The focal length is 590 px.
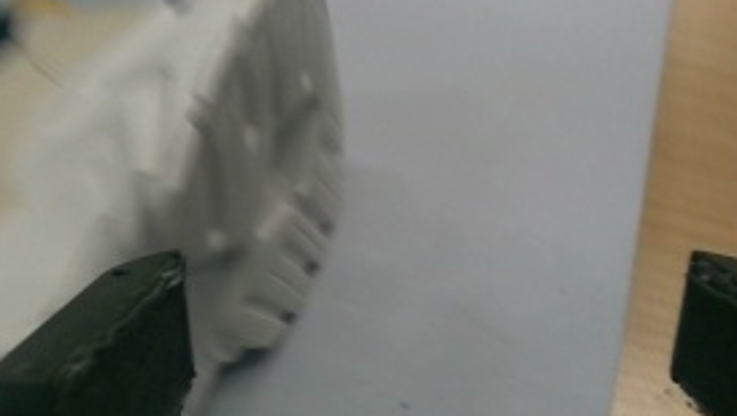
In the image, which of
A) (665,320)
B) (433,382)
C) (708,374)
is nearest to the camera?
(708,374)

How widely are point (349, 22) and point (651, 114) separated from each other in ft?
0.382

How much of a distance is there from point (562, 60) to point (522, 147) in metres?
0.045

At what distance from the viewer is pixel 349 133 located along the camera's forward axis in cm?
20.2

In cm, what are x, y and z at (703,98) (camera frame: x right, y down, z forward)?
(13.3, -4.3, 23.2)

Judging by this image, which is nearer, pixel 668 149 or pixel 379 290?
pixel 379 290

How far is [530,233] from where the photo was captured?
0.181 m

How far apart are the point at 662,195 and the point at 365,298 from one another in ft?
0.383

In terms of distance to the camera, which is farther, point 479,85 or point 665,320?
point 479,85

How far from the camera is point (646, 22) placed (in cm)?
23.0

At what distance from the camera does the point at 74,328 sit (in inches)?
2.76

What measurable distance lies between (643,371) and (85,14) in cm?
23.6

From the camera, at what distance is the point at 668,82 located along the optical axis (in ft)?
0.772

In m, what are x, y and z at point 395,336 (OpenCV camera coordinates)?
(0.008, 0.036, 0.165)

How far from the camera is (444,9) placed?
0.235m

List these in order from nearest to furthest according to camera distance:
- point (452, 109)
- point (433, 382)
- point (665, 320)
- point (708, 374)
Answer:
1. point (708, 374)
2. point (433, 382)
3. point (665, 320)
4. point (452, 109)

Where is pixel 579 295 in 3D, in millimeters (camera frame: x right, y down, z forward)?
(62, 26, 170)

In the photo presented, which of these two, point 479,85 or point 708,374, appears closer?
point 708,374

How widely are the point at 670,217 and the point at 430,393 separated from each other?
11.2 centimetres

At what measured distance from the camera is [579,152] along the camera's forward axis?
198 mm

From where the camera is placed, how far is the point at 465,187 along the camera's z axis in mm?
190

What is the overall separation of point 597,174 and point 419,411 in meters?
0.099

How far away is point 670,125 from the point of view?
0.736 ft
